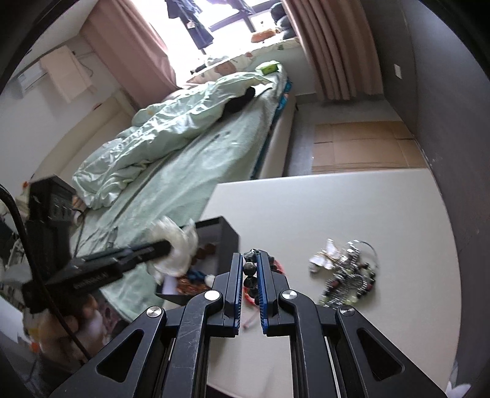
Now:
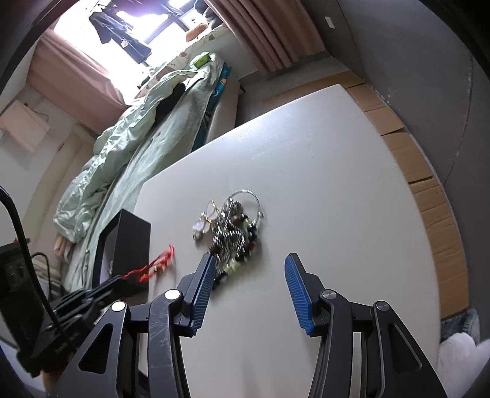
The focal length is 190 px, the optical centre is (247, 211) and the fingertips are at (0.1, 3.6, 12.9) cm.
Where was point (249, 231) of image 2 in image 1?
[370, 277]
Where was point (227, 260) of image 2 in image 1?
[347, 294]
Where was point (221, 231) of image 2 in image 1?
[346, 271]
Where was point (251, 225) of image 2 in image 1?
[373, 273]
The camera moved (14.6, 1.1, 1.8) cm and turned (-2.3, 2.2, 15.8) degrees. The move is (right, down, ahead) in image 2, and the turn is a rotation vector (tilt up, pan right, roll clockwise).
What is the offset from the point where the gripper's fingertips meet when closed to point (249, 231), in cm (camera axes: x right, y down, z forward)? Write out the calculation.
Same point in image 1: (370, 277)
Lens distortion: too large to triangulate
Depth by eye ≈ 16.1 cm
Right of the camera = (x − centre x) × depth / focal length = (249 − 247) × 16.1 / 190 = 0.2 cm
Down from the camera = (y − centre y) × depth / focal length = (231 − 211) × 16.1 / 190 = 1.7 cm
Offset = (right, down, depth) − fingertips = (0.2, 1.7, 16.1) − (0.1, 3.6, 12.9) = (0.1, -1.9, 3.2) cm
Between the fingers? no
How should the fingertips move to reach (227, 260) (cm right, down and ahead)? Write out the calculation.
Same point in image 1: (347, 294)
Lens distortion: too large to triangulate
Depth by eye ≈ 16.6 cm
Right of the camera = (x − centre x) × depth / focal length = (227 − 247) × 16.6 / 190 = -1.7 cm
Down from the camera = (y − centre y) × depth / focal length = (260 − 211) × 16.6 / 190 = 4.3 cm
Offset = (right, down, depth) − fingertips = (-1.7, 4.3, 16.6) − (0.1, 3.6, 12.9) = (-1.8, 0.7, 3.7) cm
Between the fingers? no
